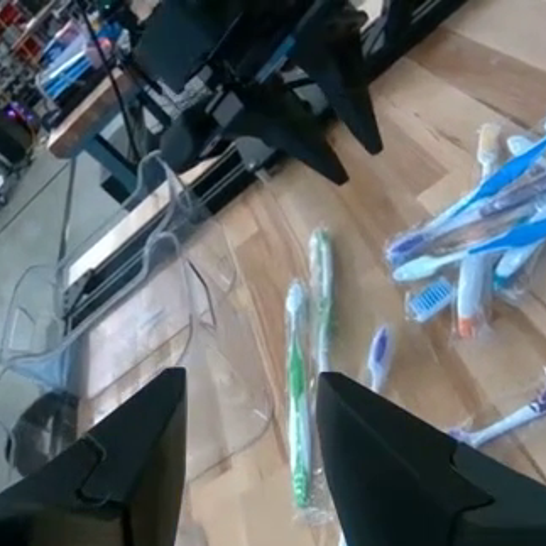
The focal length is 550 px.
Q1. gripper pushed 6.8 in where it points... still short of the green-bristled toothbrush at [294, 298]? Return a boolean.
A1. true

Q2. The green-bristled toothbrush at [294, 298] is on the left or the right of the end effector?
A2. The answer is right.

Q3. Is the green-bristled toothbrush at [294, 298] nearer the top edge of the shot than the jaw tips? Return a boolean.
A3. True.

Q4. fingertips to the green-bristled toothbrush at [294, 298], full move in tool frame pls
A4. It's 2.4 in right, 3.5 in down and 12.9 in forward.

